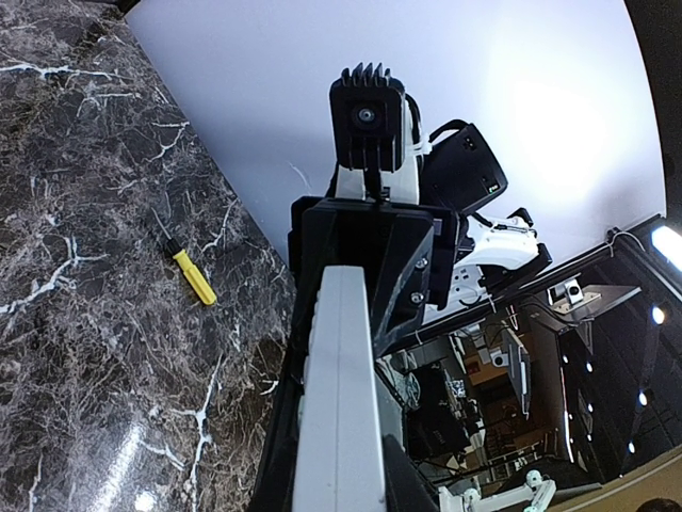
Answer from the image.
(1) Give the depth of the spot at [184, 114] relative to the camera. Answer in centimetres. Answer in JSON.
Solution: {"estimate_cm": 66.5}
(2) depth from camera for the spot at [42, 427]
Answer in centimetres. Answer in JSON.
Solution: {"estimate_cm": 20.3}
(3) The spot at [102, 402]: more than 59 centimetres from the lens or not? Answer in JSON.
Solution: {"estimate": false}
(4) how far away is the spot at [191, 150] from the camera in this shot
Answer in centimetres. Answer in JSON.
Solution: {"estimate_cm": 58.5}
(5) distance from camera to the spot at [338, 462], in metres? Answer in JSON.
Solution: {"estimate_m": 0.072}
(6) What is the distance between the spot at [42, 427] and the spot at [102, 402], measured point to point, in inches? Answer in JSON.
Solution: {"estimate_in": 2.7}
